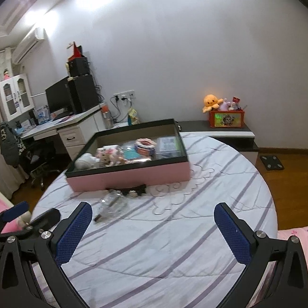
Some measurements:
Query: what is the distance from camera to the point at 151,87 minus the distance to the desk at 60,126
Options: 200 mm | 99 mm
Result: 200 mm
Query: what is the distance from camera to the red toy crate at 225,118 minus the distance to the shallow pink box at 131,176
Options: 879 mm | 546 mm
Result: 879 mm
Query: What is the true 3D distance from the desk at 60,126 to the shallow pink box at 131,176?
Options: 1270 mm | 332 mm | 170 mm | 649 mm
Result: 1270 mm
